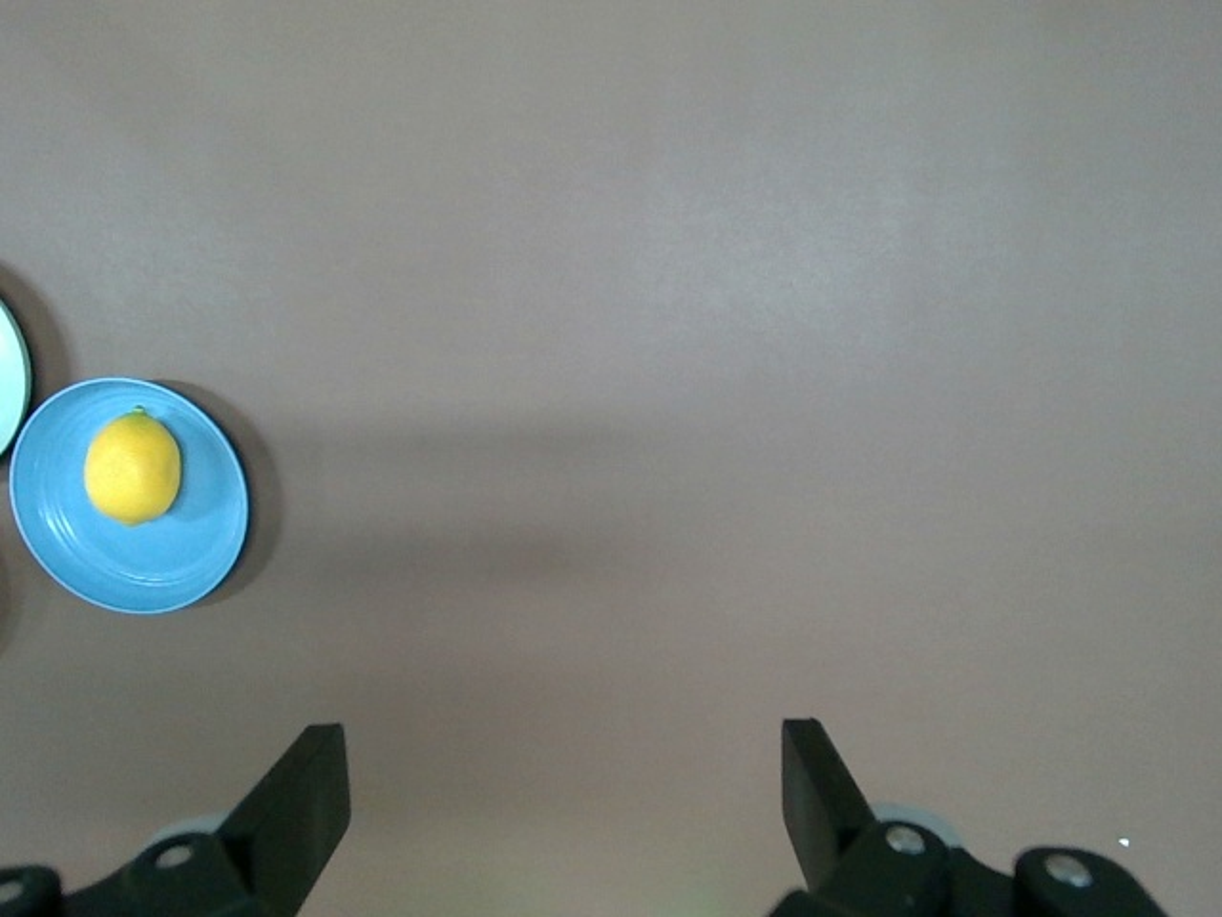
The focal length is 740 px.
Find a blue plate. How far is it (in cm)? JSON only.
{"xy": [149, 568], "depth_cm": 62.5}
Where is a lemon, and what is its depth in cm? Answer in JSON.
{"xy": [134, 463], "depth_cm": 56.3}
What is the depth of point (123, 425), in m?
0.572
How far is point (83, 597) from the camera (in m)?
0.620
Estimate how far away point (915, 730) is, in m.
0.633
